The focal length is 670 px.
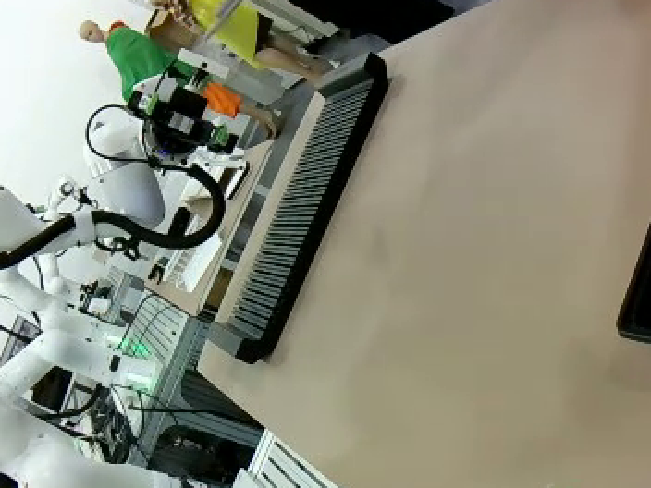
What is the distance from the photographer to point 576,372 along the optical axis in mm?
425

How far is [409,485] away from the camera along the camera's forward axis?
20.56 inches

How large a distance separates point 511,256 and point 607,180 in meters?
0.108

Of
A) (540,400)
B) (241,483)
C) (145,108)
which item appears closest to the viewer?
(540,400)

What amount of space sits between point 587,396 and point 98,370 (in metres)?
1.930

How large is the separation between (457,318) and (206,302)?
1526 millimetres

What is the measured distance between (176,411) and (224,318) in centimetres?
105.1

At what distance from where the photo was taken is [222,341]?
3.167ft

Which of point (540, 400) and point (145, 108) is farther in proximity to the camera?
point (145, 108)

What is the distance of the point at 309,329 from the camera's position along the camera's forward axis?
0.827 m

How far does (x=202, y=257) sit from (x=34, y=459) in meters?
1.333

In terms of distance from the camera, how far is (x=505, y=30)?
727mm

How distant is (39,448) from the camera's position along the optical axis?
87.7 cm

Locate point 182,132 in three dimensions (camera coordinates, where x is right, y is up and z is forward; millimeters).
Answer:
(-194, 154, 885)

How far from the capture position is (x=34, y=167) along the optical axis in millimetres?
4944

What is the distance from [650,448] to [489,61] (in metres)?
0.506

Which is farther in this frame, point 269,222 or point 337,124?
point 269,222

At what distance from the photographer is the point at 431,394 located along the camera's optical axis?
1.826 ft

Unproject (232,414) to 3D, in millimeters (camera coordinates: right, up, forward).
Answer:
(-320, -579, 2202)

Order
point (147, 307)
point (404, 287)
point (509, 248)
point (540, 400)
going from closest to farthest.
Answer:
point (540, 400) < point (509, 248) < point (404, 287) < point (147, 307)

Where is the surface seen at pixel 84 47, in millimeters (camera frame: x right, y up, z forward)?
(-1914, 1609, 4957)

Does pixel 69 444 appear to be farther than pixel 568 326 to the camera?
Yes

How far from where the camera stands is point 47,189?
502.0cm
